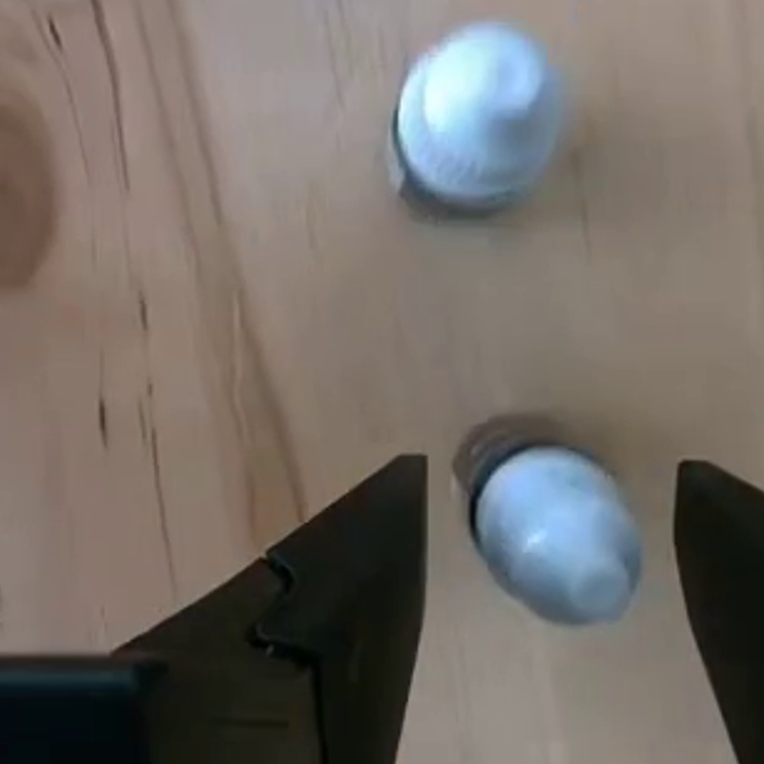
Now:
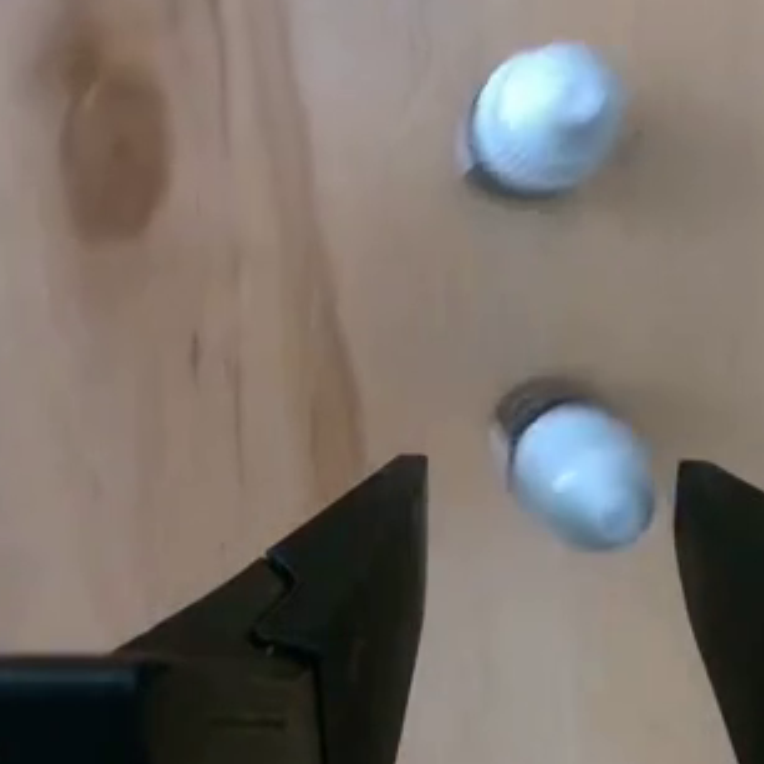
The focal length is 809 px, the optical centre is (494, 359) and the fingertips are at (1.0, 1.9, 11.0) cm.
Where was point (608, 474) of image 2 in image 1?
[586, 533]
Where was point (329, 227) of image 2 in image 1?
[248, 261]
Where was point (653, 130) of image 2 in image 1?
[606, 136]
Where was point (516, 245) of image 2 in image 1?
[462, 266]
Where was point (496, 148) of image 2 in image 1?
[427, 155]
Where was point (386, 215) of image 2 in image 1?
[313, 243]
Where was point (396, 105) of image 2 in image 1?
[316, 120]
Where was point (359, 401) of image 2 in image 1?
[298, 458]
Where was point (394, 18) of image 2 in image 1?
[306, 22]
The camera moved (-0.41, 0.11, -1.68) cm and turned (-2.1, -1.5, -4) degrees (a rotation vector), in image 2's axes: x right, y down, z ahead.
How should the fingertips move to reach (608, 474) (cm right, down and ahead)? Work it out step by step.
In image 1: (586, 533)
Lens distortion: small
With the camera's turn undone = (586, 533) rotated by (2.1, 1.5, 4) degrees = (595, 509)
Shift in y = 509 - 474 = 35 px
Pixels from centre = 509 - 359 = 150 px
Depth = (focal length * move down - pixels from centre * move ahead) / shift = (809 * 0.11 - 150 * (-1.68)) / 35 = (88.99 - (-252)) / 35 = 340.99 / 35 = 9.7 cm
Right of the camera = (x - centre x) * depth / focal length = (608 - 494) * 9.7 / 809 = 1.4 cm
Down from the camera = (y - centre y) * depth / focal length = (474 - 359) * 9.7 / 809 = 1.4 cm
Offset = (right, down, depth) - fingertips = (1.4, 1.4, 9.7) - (1.0, 1.9, 11.0) = (0.4, -0.5, -1.3) cm
Would the fingertips close on that exact spot? yes
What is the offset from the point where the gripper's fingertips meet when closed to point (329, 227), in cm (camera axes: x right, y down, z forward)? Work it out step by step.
In image 1: (248, 261)
Lens distortion: small
With the camera's turn undone = (248, 261) rotated by (2.1, 1.5, 4) degrees = (278, 215)
Shift in x = 278 - 329 = -51 px
Pixels from centre = 278 - 494 = -216 px
Depth = (focal length * move right - pixels from centre * move ahead) / shift = (809 * (-0.41) - (-216) * (-1.68)) / (-51) = (-331.69 - 362.88) / (-51) = -694.57 / (-51) = 13.6 cm
Right of the camera = (x - centre x) * depth / focal length = (329 - 494) * 13.6 / 809 = -2.8 cm
Down from the camera = (y - centre y) * depth / focal length = (227 - 359) * 13.6 / 809 = -2.2 cm
Offset = (right, down, depth) - fingertips = (-2.8, -2.2, 13.6) - (1.0, 1.9, 11.0) = (-3.8, -4.1, 2.6) cm
Would the fingertips close on that exact spot? no
